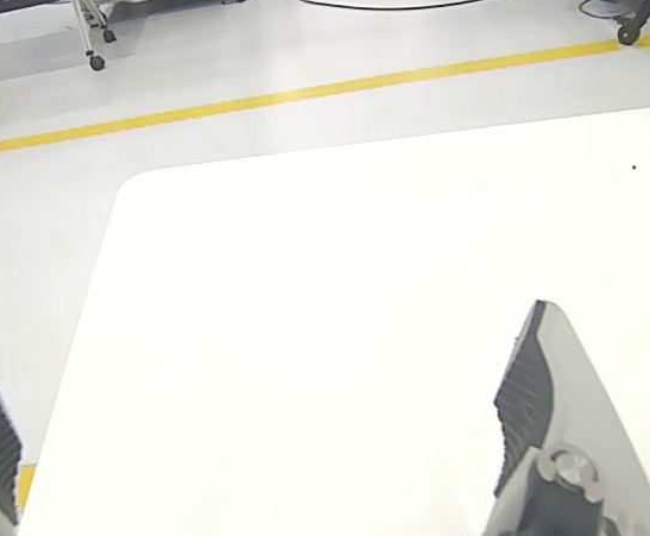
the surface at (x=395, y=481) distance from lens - 0.29 m
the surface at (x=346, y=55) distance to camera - 2.24 m
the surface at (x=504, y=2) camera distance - 2.45 m
